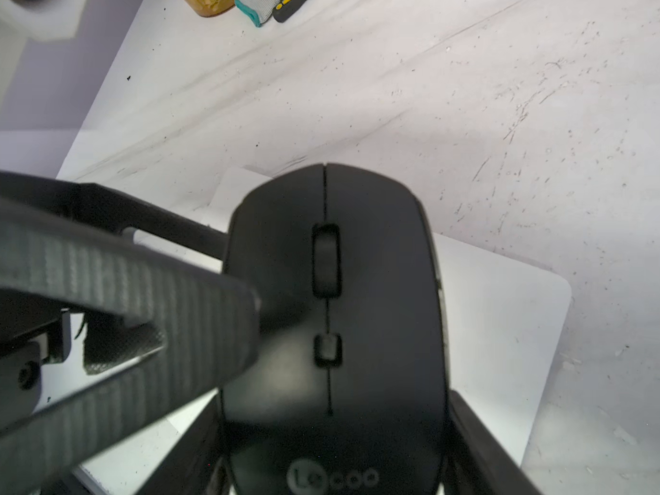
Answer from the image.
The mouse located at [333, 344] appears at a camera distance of 0.075 m.
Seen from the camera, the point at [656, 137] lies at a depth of 0.199 m.
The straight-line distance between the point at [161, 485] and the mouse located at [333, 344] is 0.042 m.
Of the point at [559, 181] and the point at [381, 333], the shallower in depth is the point at [381, 333].
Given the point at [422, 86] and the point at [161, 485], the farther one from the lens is the point at [422, 86].
